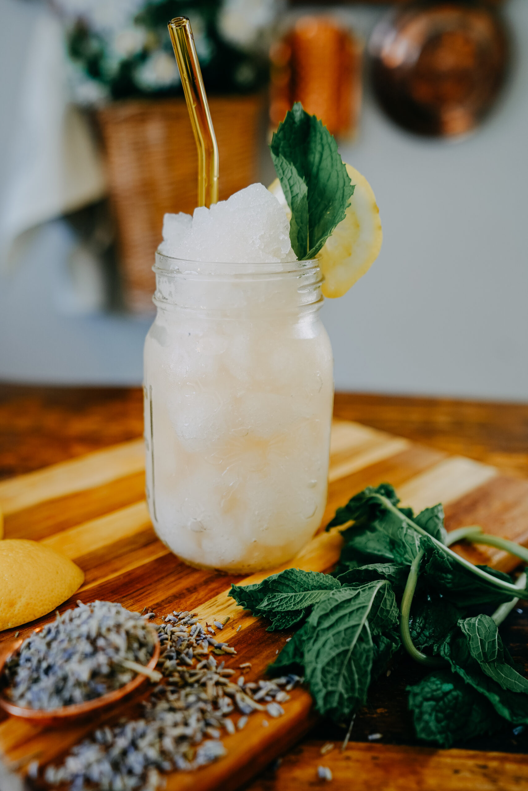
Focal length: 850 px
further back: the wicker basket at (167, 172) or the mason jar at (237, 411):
the wicker basket
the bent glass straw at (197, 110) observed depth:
14 inches
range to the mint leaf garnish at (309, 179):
14 inches
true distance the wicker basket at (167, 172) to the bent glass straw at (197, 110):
11 inches
